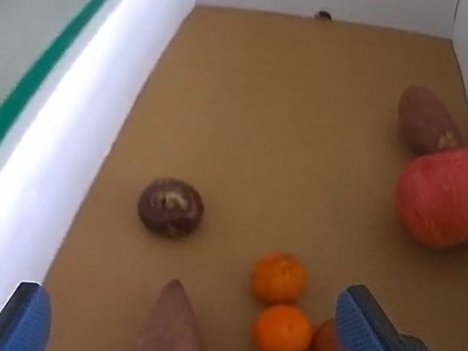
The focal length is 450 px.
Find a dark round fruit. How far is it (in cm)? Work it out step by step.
Location: (170, 206)
Endpoints: (137, 208), (204, 208)
Size in pixels = 204 - 137 = 67 px
Physical size: about 4.2 cm
Distance = focal length * physical size / size in pixels = 450 * 4.2 / 67 = 28.2 cm
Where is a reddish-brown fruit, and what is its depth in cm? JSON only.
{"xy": [325, 345], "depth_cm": 21.4}
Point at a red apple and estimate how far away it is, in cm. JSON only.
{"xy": [444, 197], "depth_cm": 22.0}
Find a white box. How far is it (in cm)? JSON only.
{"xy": [123, 96], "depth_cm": 34.2}
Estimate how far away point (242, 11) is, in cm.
44.6
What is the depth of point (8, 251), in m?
0.23
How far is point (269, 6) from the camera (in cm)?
44.1
